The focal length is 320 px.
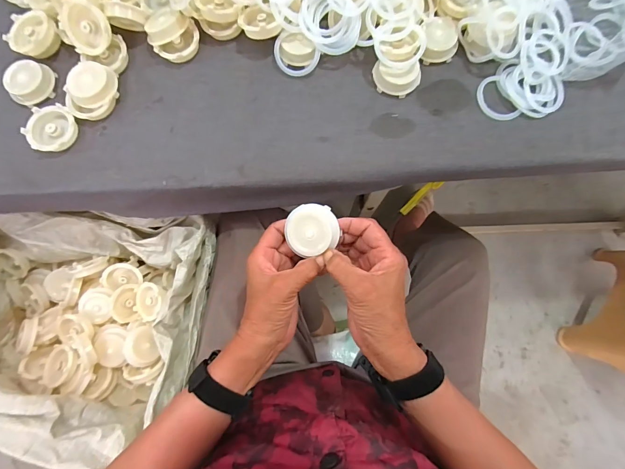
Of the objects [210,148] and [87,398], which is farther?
[87,398]

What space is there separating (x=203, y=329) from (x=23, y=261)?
0.33 meters

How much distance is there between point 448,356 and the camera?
1.582 ft

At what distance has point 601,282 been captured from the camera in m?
1.02

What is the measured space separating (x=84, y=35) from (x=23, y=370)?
48.7 centimetres

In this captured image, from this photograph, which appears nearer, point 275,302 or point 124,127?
point 275,302

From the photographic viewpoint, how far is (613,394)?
38.84 inches

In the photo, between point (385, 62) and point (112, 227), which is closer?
point (385, 62)

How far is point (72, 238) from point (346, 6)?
0.53 meters

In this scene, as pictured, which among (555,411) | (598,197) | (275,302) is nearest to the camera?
(275,302)

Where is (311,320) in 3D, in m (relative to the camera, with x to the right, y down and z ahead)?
(-0.002, 0.181, 0.686)

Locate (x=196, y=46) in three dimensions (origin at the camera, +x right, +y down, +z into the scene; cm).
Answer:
(-15.0, -24.2, 41.5)

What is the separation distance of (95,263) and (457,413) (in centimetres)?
53.7

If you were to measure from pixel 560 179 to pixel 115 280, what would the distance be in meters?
1.32

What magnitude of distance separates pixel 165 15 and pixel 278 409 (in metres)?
0.49

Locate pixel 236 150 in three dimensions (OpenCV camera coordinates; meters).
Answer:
(-0.093, -0.102, 0.392)

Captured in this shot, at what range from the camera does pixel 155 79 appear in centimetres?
41.6

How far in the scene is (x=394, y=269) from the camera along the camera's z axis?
314 millimetres

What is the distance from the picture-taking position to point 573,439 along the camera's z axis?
3.230 ft

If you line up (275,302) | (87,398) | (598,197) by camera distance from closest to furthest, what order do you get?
(275,302)
(87,398)
(598,197)

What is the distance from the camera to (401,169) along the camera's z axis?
395mm

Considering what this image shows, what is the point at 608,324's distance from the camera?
955 mm

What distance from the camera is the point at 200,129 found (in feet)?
1.31
